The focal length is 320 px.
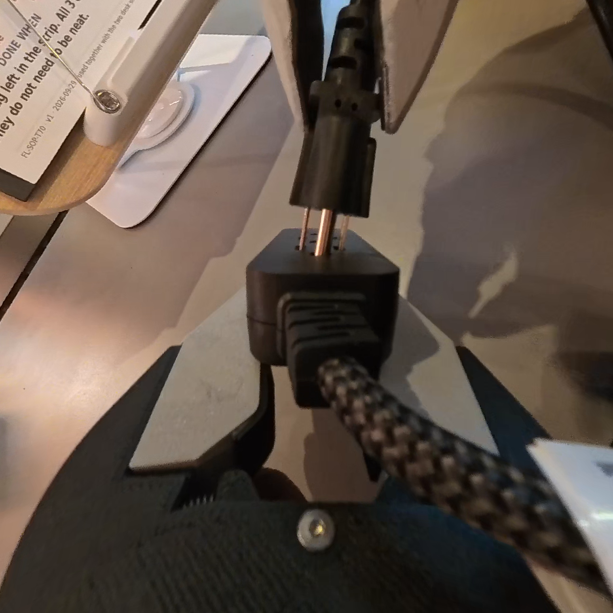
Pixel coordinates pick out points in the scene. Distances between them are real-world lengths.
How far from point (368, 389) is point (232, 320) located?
0.061m

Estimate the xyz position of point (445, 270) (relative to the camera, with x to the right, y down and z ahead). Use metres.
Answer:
(0.072, -0.019, 0.160)

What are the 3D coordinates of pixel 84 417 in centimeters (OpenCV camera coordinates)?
(-15.6, 7.8, 23.2)

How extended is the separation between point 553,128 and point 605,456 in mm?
190

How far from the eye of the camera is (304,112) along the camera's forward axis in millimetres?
99

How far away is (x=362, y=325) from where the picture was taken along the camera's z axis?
0.209 ft

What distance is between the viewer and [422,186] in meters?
0.184

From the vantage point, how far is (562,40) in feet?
0.586

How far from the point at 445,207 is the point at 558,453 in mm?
156

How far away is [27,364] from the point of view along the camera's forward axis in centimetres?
28.3

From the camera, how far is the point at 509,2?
205 millimetres

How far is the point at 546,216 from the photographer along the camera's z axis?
14.9cm

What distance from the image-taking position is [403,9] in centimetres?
7.4

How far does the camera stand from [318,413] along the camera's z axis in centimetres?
16.2

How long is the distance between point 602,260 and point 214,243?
0.741 ft

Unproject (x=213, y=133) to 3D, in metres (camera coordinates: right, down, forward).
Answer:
(-0.083, -0.157, 0.293)

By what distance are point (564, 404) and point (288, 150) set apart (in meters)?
0.231

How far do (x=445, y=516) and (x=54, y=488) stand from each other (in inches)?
2.73
